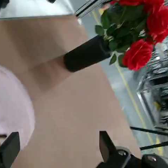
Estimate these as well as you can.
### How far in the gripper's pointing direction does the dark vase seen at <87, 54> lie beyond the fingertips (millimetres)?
386 mm

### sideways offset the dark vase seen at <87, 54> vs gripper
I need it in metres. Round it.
0.08 m to the right

